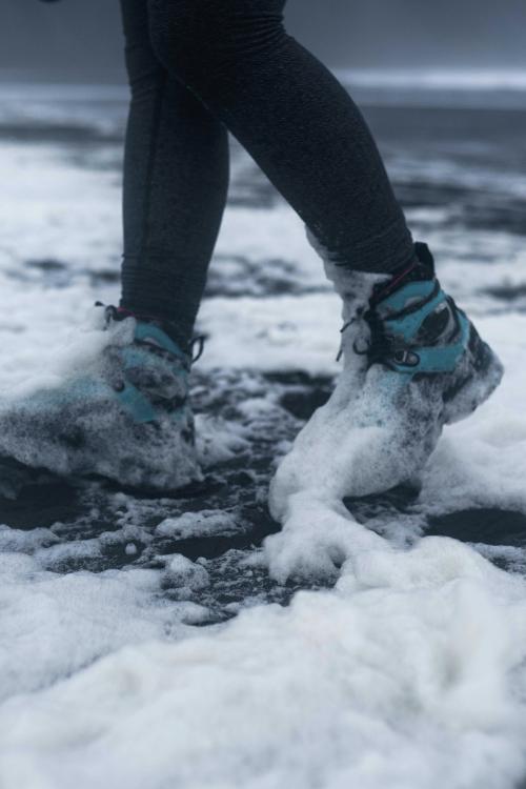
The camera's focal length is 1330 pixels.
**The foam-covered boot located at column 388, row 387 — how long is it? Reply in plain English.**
Probably 0.27 m.

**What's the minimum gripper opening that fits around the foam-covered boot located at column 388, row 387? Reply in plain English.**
Around 0.12 m across.

